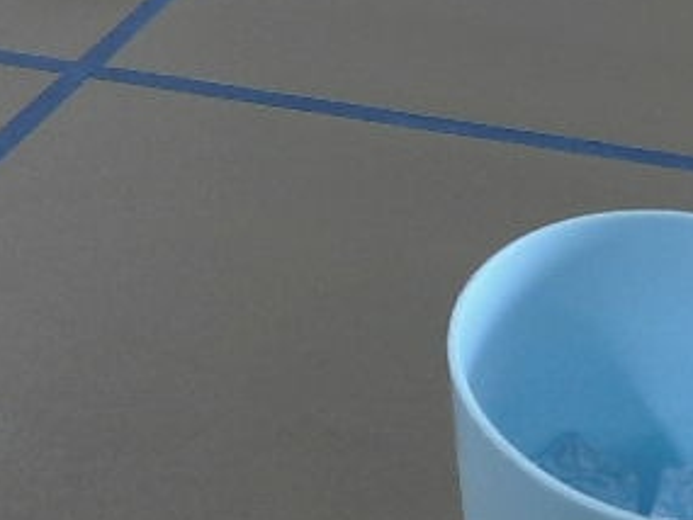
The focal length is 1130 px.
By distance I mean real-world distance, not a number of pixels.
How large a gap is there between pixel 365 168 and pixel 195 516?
0.150 m

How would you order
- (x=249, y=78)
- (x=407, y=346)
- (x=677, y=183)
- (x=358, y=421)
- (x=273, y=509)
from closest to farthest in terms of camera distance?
(x=273, y=509)
(x=358, y=421)
(x=407, y=346)
(x=677, y=183)
(x=249, y=78)

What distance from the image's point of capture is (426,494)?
26.2cm

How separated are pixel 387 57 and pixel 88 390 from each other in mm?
199

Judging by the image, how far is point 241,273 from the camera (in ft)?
1.082

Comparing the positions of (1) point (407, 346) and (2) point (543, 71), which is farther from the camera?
(2) point (543, 71)

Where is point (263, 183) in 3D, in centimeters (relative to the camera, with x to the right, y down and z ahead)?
(-2.6, -2.5, 36.7)

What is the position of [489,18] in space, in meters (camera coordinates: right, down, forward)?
(0.060, -0.101, 0.467)

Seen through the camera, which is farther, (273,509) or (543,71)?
(543,71)

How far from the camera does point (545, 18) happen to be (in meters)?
0.467

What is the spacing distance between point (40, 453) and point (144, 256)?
7.7 centimetres

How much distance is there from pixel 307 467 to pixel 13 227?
13.3 cm

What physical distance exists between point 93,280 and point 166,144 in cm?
7.3

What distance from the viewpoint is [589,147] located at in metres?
0.385

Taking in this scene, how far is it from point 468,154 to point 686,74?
0.357 feet

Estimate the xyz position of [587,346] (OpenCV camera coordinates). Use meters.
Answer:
(0.046, 0.017, 0.212)

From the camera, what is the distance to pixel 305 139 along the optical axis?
38.9 cm

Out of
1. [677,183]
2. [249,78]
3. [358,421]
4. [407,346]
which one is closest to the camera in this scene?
[358,421]

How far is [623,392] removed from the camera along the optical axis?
21.8 cm

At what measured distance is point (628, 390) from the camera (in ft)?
0.714

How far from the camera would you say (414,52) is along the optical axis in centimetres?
44.2

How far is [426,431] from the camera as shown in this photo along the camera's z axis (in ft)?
0.911
